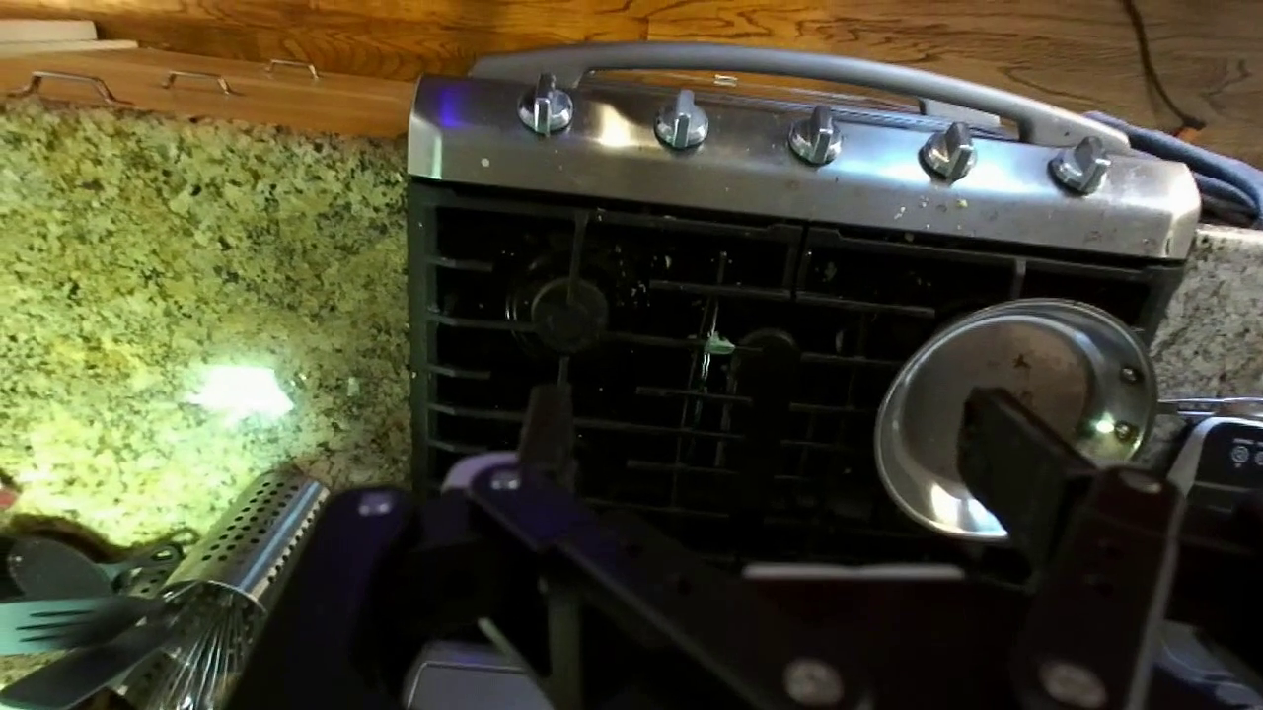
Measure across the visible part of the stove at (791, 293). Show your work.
Actual size ≈ 54.7 cm
Opposite edges: (766, 559), (814, 54)
Apparent size = √((814 - 766)² + (559 - 54)²) = 507 px
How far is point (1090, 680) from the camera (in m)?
0.069
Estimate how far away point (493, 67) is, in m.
0.708
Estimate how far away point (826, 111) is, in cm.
66.1
